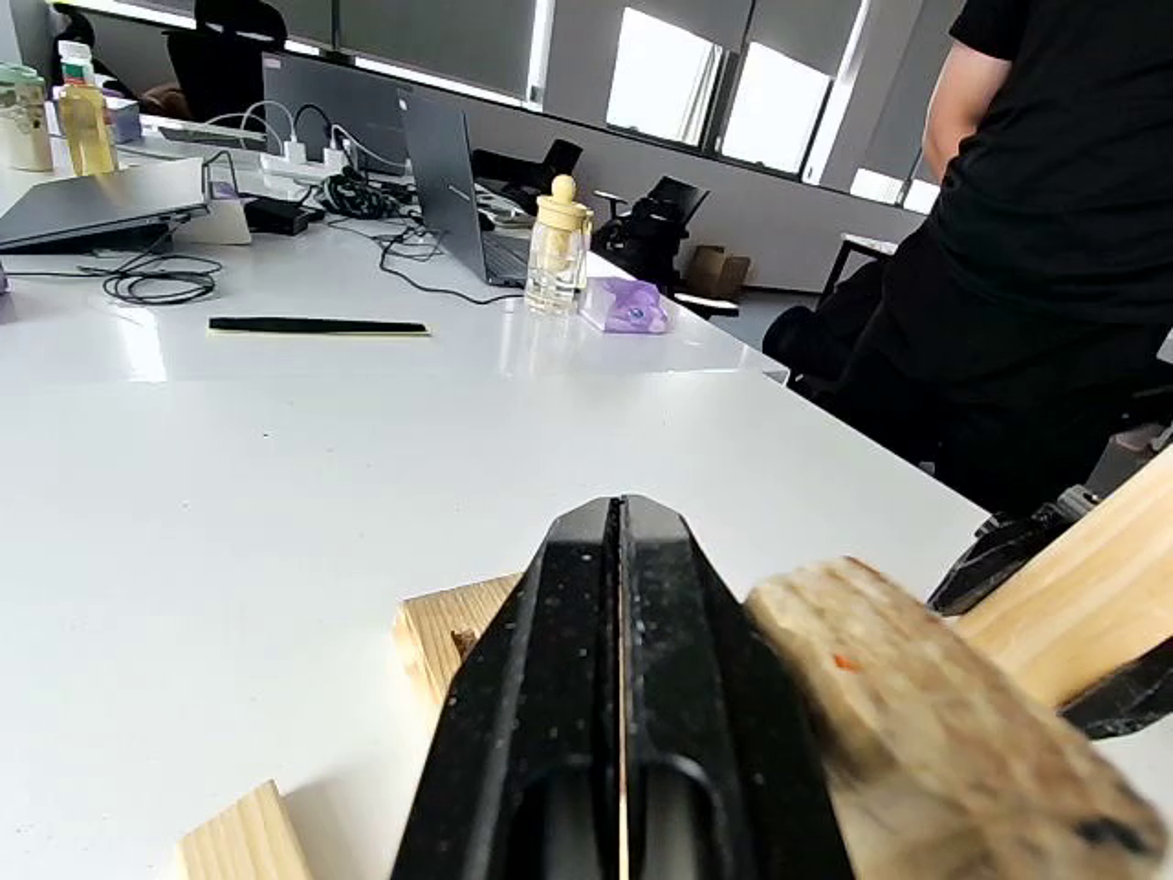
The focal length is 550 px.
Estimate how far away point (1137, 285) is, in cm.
68.6
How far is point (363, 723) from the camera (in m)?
0.27
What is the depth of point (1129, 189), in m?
0.65
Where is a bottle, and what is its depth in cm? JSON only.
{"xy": [556, 239], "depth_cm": 81.2}
